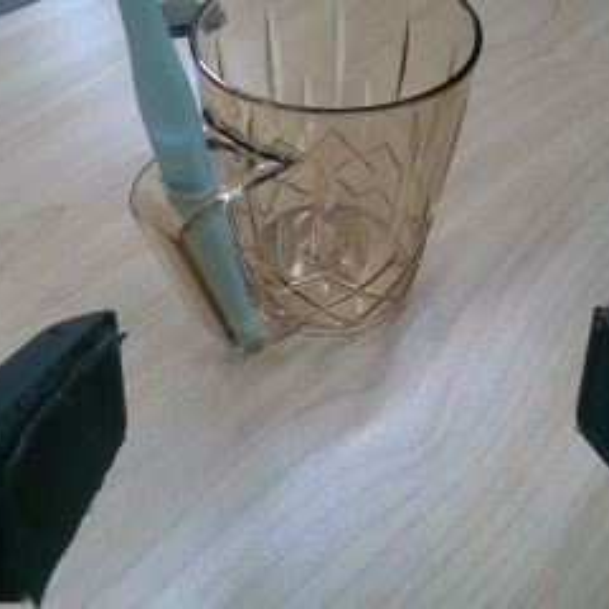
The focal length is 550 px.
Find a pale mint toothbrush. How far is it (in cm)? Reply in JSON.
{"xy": [166, 100], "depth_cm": 10.8}
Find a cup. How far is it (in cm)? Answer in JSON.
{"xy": [333, 77], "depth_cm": 19.3}
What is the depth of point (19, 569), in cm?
6.5
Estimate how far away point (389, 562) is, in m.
0.161
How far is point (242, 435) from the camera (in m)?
0.185
